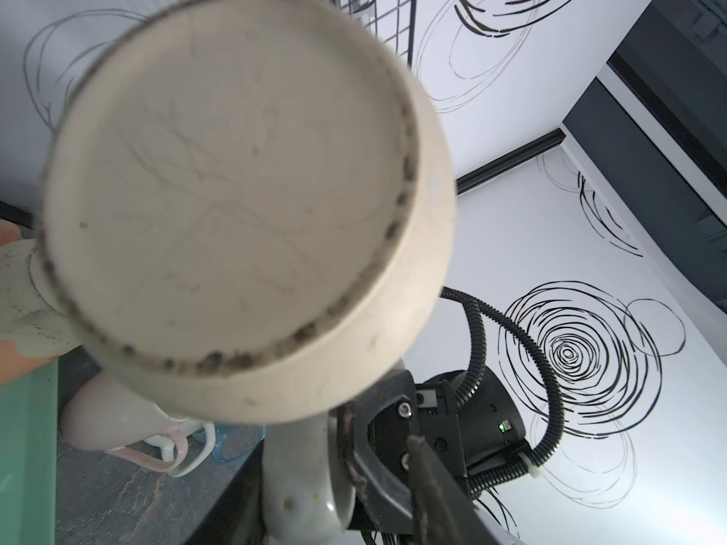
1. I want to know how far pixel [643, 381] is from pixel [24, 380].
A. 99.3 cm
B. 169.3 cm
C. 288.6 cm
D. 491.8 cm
A
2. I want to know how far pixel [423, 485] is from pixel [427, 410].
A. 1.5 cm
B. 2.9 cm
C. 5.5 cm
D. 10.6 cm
D
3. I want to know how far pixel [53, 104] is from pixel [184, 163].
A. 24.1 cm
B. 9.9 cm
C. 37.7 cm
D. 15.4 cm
C
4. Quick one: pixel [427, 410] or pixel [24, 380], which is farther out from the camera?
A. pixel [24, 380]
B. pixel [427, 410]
A
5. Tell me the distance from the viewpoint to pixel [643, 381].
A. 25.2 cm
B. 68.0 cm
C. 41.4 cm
B
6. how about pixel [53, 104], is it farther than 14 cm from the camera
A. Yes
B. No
A
